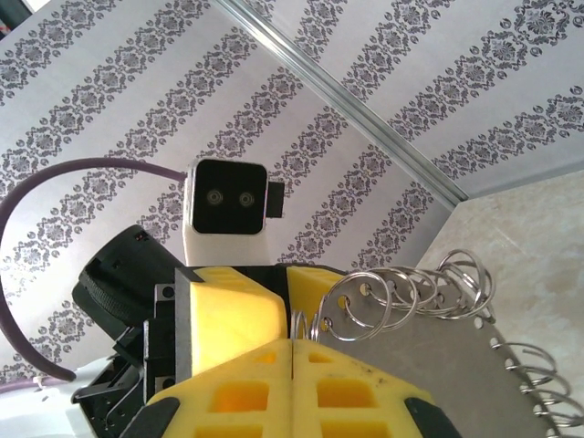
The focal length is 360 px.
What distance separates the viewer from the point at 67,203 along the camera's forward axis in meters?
0.69

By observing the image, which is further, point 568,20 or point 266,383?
point 568,20

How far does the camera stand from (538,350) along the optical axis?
37.9 centimetres

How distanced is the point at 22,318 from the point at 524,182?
3.173 feet

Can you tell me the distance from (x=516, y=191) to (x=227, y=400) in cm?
69.8

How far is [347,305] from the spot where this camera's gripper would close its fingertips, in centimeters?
5.4

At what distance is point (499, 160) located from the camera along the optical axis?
0.68 m

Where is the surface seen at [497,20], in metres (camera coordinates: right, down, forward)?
(0.276, -0.272, 0.477)

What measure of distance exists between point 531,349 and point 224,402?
43.2 cm

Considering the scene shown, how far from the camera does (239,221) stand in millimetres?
202

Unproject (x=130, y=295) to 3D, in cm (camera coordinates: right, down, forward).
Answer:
(-10.9, 4.9, 24.2)

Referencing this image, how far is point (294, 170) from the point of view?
792 mm

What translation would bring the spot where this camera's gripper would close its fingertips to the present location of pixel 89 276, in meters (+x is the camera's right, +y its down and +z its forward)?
(-0.139, 0.001, 0.150)

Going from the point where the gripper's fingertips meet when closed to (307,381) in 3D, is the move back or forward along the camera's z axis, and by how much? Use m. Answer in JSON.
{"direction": "back", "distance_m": 0.024}

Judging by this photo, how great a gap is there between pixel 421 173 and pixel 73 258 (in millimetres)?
757

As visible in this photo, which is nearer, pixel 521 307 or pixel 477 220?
pixel 521 307

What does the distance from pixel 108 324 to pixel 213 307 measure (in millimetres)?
186

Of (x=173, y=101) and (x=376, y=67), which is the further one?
(x=173, y=101)

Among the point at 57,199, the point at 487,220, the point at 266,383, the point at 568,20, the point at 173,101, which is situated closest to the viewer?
the point at 266,383

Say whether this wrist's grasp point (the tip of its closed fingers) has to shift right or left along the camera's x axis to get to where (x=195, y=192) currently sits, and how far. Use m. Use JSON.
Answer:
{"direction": "left", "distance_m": 0.051}

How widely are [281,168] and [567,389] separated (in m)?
0.60

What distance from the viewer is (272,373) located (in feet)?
0.24

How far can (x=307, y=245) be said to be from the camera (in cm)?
77.9

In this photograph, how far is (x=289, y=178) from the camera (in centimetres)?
78.9

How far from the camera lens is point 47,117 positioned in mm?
701

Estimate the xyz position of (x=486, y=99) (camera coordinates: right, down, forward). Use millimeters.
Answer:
(321, -204, 587)

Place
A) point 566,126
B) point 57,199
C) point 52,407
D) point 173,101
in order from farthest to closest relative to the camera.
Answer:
point 173,101 > point 57,199 > point 566,126 > point 52,407
